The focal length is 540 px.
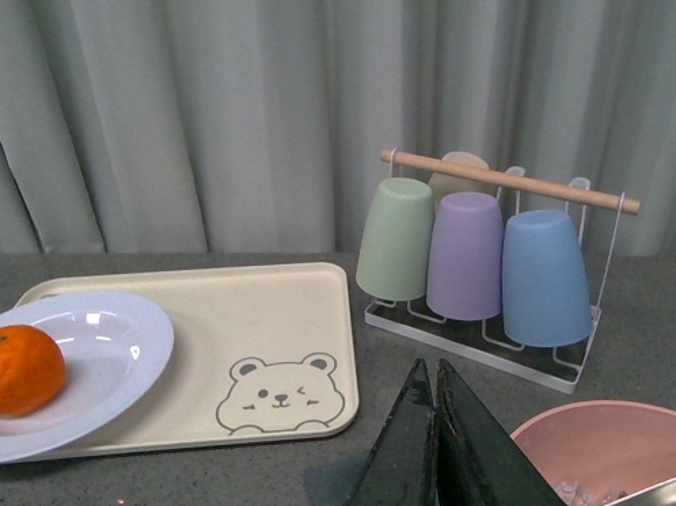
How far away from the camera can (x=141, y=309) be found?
1.937ft

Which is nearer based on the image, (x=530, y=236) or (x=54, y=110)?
(x=530, y=236)

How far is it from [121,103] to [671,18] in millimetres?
635

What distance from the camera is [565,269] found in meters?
0.438

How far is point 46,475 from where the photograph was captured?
44.8 cm

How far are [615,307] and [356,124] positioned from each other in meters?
0.380

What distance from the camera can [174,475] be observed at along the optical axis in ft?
1.449

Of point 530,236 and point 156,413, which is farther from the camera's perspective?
point 156,413

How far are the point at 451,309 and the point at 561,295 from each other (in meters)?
0.102

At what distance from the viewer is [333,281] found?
0.676 metres

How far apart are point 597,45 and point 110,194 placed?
2.054 ft

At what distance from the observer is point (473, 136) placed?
2.176ft

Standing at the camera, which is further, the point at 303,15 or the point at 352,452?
the point at 303,15

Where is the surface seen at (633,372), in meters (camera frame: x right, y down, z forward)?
(0.291, 0.118, 0.513)

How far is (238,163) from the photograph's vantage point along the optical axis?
0.683 meters

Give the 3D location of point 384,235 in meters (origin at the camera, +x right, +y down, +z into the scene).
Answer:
(0.045, -0.017, 0.518)

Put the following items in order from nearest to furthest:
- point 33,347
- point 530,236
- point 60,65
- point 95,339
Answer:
point 530,236 → point 33,347 → point 95,339 → point 60,65

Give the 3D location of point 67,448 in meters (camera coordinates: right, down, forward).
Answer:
(-0.222, 0.161, 0.456)

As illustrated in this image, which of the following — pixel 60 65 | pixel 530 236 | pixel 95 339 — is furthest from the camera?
pixel 60 65

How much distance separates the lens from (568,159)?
2.160 ft

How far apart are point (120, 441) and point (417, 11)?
1.736 ft

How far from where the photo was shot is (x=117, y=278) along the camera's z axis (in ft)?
2.303

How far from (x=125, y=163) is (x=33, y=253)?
0.220m
